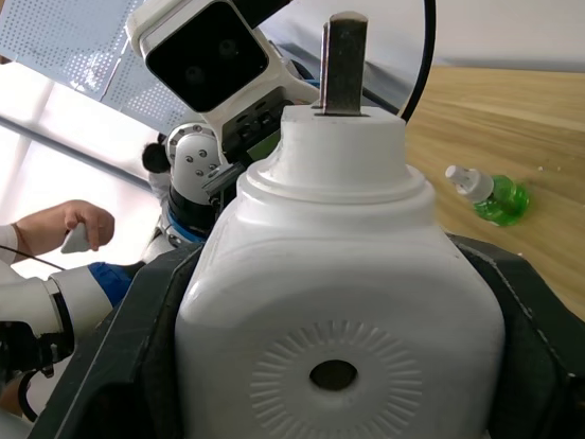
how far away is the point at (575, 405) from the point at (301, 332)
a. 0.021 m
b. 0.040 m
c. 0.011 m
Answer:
b
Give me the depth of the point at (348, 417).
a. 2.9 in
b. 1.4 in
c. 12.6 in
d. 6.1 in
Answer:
a
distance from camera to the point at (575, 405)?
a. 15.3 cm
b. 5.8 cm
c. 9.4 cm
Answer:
b
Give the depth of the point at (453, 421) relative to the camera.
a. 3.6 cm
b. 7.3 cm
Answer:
b
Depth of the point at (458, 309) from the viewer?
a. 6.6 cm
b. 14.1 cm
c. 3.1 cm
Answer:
a
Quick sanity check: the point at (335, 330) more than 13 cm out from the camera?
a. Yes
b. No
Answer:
b
